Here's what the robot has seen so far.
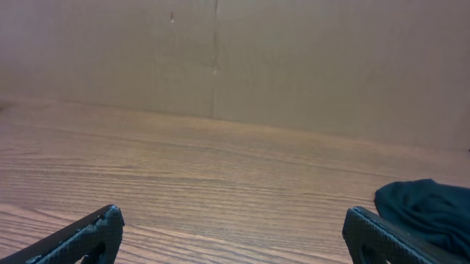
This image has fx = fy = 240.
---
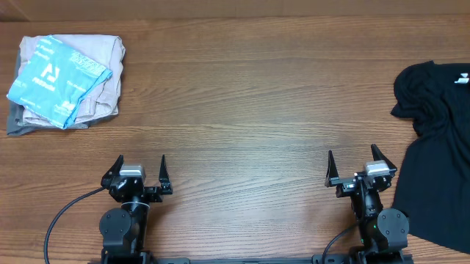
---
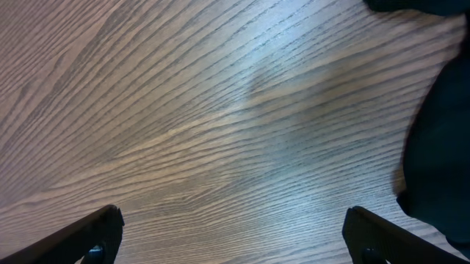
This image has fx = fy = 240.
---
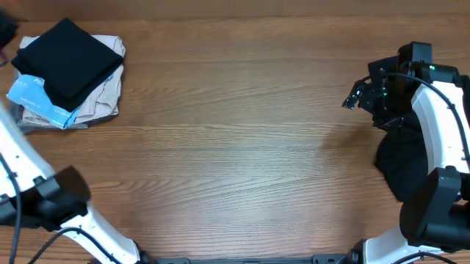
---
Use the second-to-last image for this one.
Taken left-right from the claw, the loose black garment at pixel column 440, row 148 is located 5.8 inches right.
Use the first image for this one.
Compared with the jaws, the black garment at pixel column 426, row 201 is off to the right.
